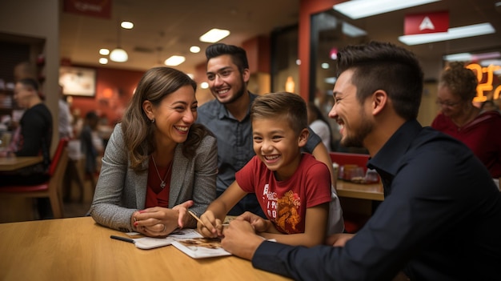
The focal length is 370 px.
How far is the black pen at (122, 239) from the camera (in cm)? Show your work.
Opposite edges: (109, 236), (134, 241)
Physical span across the line of sight: about 8.9 cm
Span in the image = sqrt((134 - 109)^2 + (241 - 236)^2) = 25 px
Distance from the camera = focal length * physical span / span in the image = 370 * 8.9 / 25 = 131.7 cm
